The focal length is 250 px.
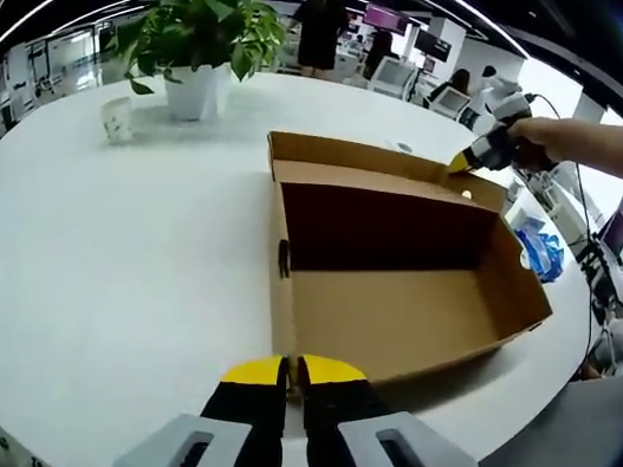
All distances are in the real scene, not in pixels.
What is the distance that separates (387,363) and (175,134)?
1.637 feet

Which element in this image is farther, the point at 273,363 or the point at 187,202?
the point at 187,202

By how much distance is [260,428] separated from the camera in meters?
0.06

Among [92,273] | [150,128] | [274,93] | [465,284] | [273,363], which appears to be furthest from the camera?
[274,93]

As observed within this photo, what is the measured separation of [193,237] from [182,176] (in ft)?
0.40

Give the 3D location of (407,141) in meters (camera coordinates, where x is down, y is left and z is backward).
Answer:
(-0.244, -0.254, -0.595)

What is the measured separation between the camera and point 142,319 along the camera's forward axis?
0.18 meters

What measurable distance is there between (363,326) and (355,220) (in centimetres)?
9.8

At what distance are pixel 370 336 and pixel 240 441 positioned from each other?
0.583 feet

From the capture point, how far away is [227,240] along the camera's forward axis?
26.2 cm

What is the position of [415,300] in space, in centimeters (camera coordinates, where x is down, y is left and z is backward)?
(7.0, -11.1, -24.2)

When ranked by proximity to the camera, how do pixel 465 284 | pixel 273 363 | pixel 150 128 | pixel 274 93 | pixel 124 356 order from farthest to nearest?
pixel 274 93, pixel 150 128, pixel 465 284, pixel 124 356, pixel 273 363

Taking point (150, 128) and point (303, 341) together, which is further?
point (150, 128)

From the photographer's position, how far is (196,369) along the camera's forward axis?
16.7cm

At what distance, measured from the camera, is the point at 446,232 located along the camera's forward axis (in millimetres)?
264

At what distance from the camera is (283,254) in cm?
15.0

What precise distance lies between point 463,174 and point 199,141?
1.490ft

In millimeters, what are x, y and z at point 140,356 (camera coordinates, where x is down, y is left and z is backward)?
(104, 146, -157)

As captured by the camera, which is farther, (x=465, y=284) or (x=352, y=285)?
(x=465, y=284)

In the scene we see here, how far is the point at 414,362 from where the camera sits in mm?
192

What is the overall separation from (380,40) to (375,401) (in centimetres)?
301.0

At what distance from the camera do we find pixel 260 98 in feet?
1.98

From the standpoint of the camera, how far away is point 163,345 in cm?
17.1
